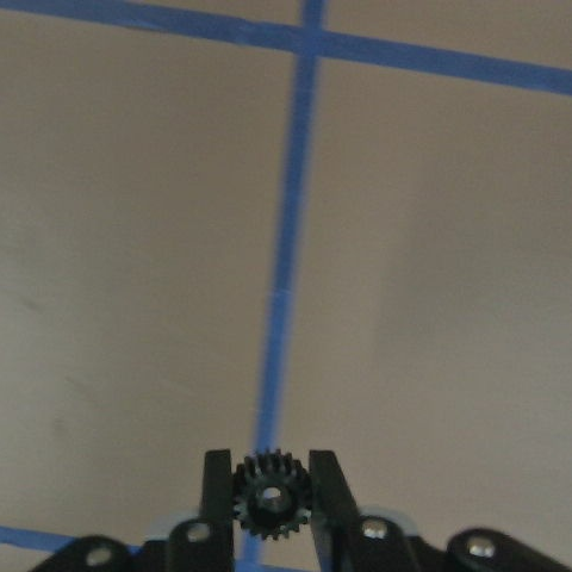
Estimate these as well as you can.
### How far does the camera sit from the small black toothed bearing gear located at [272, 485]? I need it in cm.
13.7 centimetres

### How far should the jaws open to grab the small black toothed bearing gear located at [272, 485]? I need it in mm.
18 millimetres

